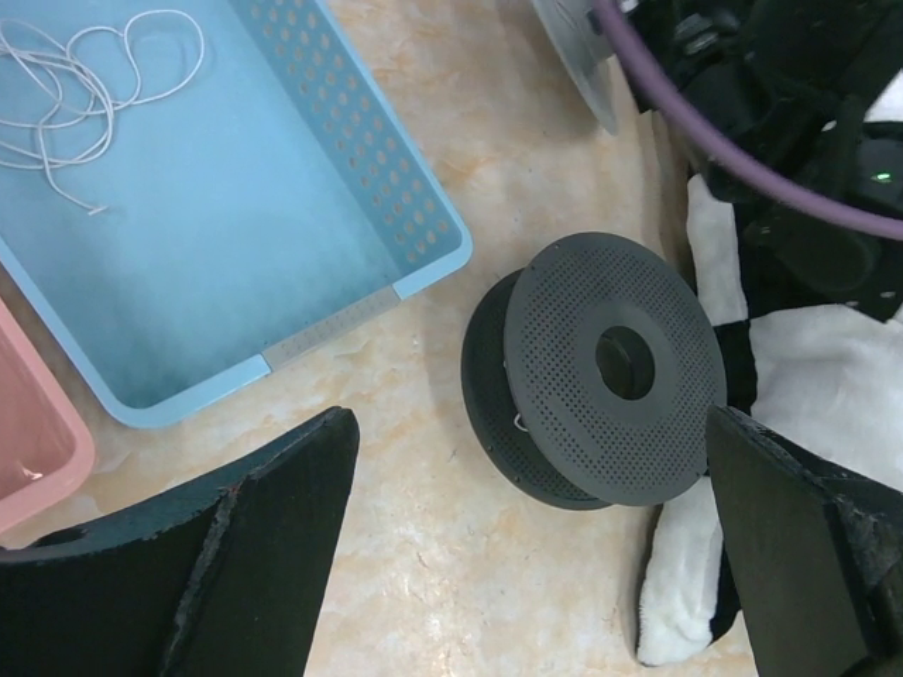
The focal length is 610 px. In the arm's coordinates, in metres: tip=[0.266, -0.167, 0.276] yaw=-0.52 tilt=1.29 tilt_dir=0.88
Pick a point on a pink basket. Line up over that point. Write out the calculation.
Pink basket: pixel (7, 443)
Where the gripper would land: (301, 511)
Gap right in the picture ≈ -0.142 m
Gap up in the picture ≈ 0.023 m
Picture right, in the arm's axes = (cos(yaw), sin(yaw)) = (cos(-0.52), sin(-0.52)) = (0.868, -0.497)
Picture up, in the arm's axes = (-sin(yaw), cos(yaw)) = (0.497, 0.868)
Move = gap right × picture right + gap up × picture up = -0.142 × (0.868, -0.497) + 0.023 × (0.497, 0.868) = (-0.112, 0.091) m
Target = tip + move = (0.266, -0.167) + (-0.112, 0.091) = (0.154, -0.076) m
Distance to move = √((-0.112)² + 0.091²) = 0.144 m
Lined up already (within 0.02 m)? 0.144 ≥ 0.02, so no
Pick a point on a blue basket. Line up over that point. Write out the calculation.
Blue basket: pixel (277, 226)
Where the gripper would land: (301, 511)
Gap right in the picture ≈ -0.041 m
Gap up in the picture ≈ 0.177 m
Picture right, in the arm's axes = (cos(yaw), sin(yaw)) = (cos(-0.52), sin(-0.52)) = (0.868, -0.497)
Picture up, in the arm's axes = (-sin(yaw), cos(yaw)) = (0.497, 0.868)
Move = gap right × picture right + gap up × picture up = -0.041 × (0.868, -0.497) + 0.177 × (0.497, 0.868) = (0.052, 0.174) m
Target = tip + move = (0.266, -0.167) + (0.052, 0.174) = (0.318, 0.007) m
Distance to move = √(0.052² + 0.174²) = 0.182 m
Lined up already (within 0.02 m)? 0.182 ≥ 0.02, so no
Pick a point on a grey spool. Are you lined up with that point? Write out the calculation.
Grey spool: pixel (614, 363)
Where the gripper would land: (301, 511)
Gap right in the picture ≈ 0.201 m
Gap up in the picture ≈ 0.115 m
Picture right, in the arm's axes = (cos(yaw), sin(yaw)) = (cos(-0.52), sin(-0.52)) = (0.868, -0.497)
Picture up, in the arm's axes = (-sin(yaw), cos(yaw)) = (0.497, 0.868)
Move = gap right × picture right + gap up × picture up = 0.201 × (0.868, -0.497) + 0.115 × (0.497, 0.868) = (0.232, 0.000) m
Target = tip + move = (0.266, -0.167) + (0.232, 0.000) = (0.498, -0.167) m
Distance to move = √(0.232² + 0.000²) = 0.232 m
Lined up (within 0.02 m)? 0.232 ≥ 0.02, so no
